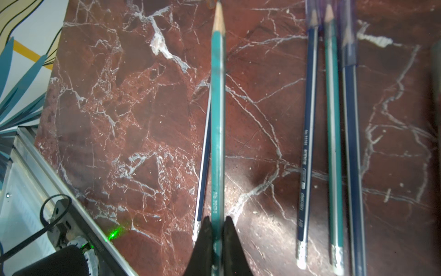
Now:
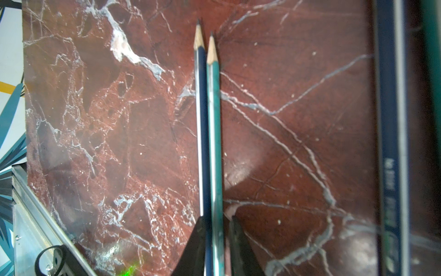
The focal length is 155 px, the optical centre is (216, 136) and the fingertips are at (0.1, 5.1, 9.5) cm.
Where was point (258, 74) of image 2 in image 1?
[249, 79]
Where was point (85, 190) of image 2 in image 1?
[101, 149]
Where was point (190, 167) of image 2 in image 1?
[197, 133]
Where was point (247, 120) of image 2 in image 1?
[239, 105]
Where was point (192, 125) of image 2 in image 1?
[203, 105]
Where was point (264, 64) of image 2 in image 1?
[253, 74]
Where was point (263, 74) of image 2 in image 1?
[252, 80]
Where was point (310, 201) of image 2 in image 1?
[269, 155]
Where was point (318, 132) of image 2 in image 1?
[276, 116]
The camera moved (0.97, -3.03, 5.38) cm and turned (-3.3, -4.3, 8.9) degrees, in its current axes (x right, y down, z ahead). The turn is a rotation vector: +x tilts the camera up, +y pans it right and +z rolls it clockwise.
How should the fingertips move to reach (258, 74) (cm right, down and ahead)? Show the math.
Match in image 1: (249, 79)
Lens distortion: small, but non-square pixels can throw off triangulation
Estimated depth ~ 8.2 cm
Right of the camera ~ 2.2 cm
Down from the camera ~ -3.0 cm
Offset = (right, down, depth) - fingertips = (2.2, -3.0, 8.2) - (0.1, 5.1, 9.5) = (2.1, -8.1, -1.3) cm
If I closed now, would that point be between the fingertips? no
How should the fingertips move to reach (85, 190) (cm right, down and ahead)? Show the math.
Match in image 1: (101, 149)
Lens distortion: small
Corrected for the turn = (101, 149) rotated by (3.3, 4.3, -8.9) degrees = (121, 155)
Shift in x = 121 - 85 = 36 px
Pixels from centre = 121 - 216 = -95 px
Depth = (focal length * move right - pixels from centre * move ahead) / shift = (155 * 0.97 - (-95) * 5.38) / 36 = (150.35 - (-511.1)) / 36 = 661.45 / 36 = 18.4 cm
Right of the camera ~ -15.7 cm
Down from the camera ~ 6.0 cm
Offset = (right, down, depth) - fingertips = (-15.7, 6.0, 18.4) - (0.1, 5.1, 9.5) = (-15.8, 0.9, 8.9) cm
If I closed now, would that point be between the fingertips? no
